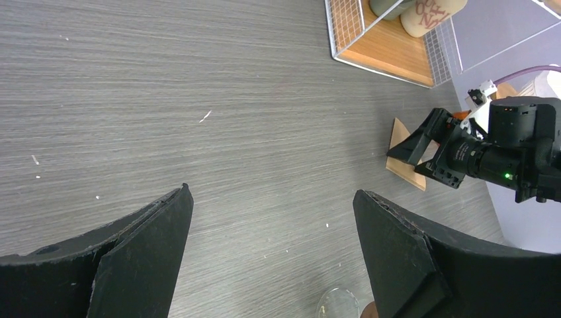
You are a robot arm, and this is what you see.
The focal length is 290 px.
From the viewpoint of this shot, is the spot at pixel x=154, y=79 under 0.63 metres away?
Yes
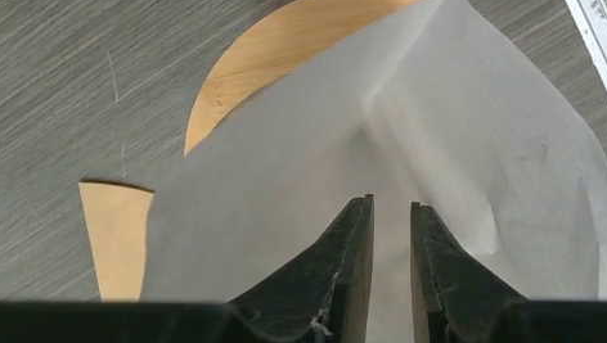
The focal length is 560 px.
From the viewpoint of this shot, is the spot at pixel x=328, y=94 under 0.07 metres away?
No
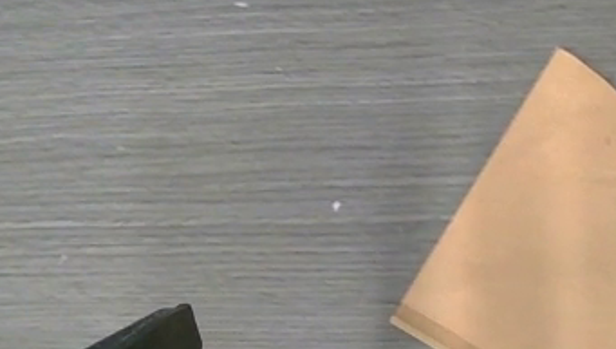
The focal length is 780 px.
From the viewpoint of this shot, is the spot at pixel x=577, y=78 under 0.1 metres away?
No
